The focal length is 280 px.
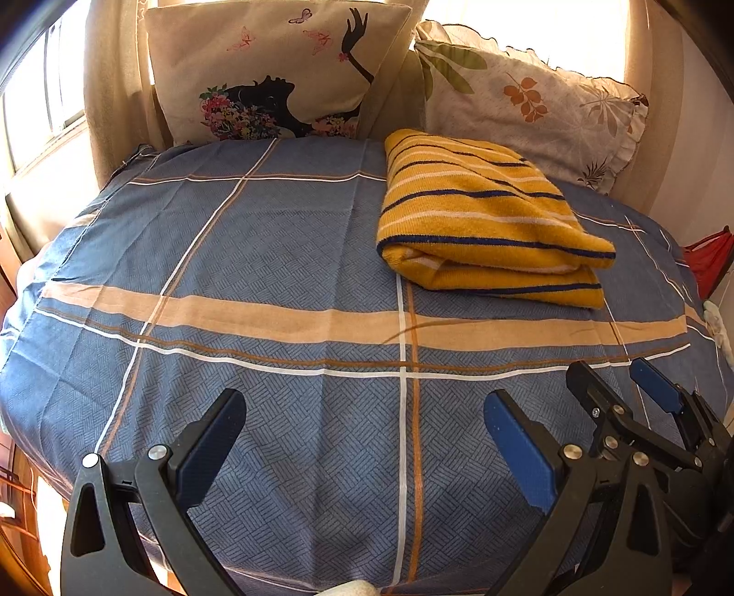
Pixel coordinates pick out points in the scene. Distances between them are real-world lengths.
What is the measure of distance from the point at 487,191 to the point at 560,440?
0.571 ft

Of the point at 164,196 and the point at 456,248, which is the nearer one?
the point at 456,248

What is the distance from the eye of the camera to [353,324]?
168mm

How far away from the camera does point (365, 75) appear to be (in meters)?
0.29

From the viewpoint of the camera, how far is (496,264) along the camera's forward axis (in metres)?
0.18

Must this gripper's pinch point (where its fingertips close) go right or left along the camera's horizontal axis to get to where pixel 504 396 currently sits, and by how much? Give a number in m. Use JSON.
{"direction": "right", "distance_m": 0.056}

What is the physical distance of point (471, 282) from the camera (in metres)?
0.19

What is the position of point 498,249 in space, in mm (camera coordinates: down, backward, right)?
(-40, -174, 91)

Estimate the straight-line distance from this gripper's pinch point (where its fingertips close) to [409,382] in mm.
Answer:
26

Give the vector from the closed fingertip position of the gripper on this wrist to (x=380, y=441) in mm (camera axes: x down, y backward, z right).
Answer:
(27, 10, 7)

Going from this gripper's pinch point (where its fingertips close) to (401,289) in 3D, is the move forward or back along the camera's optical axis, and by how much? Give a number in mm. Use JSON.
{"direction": "forward", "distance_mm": 56}

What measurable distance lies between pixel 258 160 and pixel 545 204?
1.125ft

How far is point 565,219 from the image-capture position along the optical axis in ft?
0.65

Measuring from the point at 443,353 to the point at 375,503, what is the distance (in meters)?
0.09

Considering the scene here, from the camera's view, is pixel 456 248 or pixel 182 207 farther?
pixel 182 207

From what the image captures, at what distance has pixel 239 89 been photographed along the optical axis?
26.7 centimetres

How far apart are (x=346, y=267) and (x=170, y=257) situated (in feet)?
0.52

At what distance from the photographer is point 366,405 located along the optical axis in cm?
13.4

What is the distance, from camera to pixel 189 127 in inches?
12.51

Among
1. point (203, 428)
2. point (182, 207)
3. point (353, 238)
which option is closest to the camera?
point (203, 428)

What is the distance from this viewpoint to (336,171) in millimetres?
303

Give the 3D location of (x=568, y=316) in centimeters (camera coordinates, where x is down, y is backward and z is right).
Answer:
(0.7, -18.7, 16.5)

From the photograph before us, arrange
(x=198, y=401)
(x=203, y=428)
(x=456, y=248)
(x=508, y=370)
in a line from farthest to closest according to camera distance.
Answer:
1. (x=456, y=248)
2. (x=508, y=370)
3. (x=198, y=401)
4. (x=203, y=428)

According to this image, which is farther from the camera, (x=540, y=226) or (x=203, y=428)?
(x=540, y=226)

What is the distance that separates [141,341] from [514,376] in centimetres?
24.4

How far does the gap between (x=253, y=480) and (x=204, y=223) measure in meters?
0.23

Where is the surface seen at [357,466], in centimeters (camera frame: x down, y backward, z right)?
(7.2, -11.3, -0.3)
